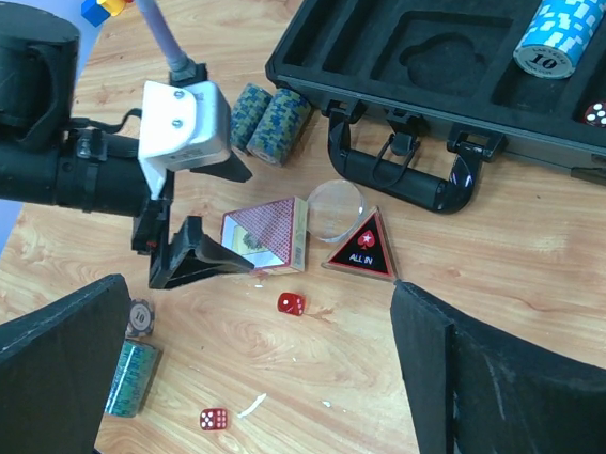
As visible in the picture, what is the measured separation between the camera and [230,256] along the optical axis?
0.353m

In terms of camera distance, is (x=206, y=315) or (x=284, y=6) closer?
(x=206, y=315)

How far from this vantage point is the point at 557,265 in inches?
12.41

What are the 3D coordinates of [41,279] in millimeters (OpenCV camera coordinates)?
(-369, 74, 622)

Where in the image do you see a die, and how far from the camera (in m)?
(603, 113), 0.289 m

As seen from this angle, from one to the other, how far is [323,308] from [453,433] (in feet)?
0.969

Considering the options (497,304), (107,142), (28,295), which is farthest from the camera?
(28,295)

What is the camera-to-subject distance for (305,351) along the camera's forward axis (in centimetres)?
38.4

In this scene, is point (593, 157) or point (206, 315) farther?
point (206, 315)

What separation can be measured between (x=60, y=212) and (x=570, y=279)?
639mm

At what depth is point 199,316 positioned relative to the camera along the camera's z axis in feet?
1.491

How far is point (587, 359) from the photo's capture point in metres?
0.289

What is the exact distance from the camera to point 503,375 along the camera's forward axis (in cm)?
7.6

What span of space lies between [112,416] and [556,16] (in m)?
0.519

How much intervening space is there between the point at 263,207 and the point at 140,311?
0.579 feet

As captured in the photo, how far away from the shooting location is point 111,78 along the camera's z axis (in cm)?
71.3

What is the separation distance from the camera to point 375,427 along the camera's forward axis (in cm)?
33.5

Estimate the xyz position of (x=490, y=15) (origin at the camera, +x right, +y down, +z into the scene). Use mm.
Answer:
(137, -156, 346)
